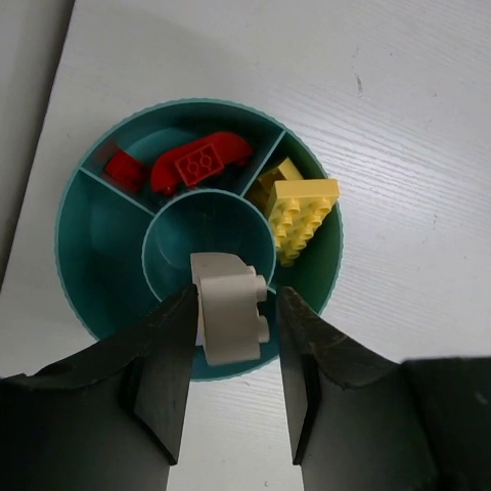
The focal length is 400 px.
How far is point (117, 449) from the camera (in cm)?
6.6
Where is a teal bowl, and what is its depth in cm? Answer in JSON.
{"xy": [125, 242], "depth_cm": 27.0}
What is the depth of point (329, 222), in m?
0.23
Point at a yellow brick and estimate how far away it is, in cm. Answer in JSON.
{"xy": [300, 205], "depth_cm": 19.9}
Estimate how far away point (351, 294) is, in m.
0.33
